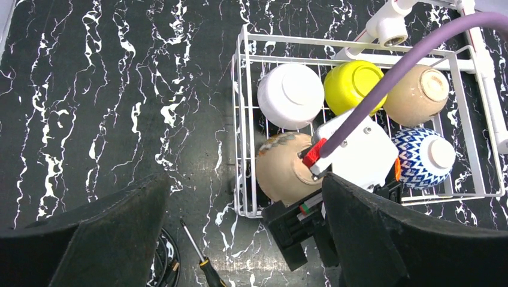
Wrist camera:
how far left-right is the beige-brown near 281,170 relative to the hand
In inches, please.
1.8 in right

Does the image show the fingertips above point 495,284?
yes

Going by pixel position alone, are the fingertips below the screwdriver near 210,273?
no

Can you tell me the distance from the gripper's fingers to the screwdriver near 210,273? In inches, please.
approx. 12.1 in

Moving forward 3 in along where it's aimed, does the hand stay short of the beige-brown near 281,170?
yes

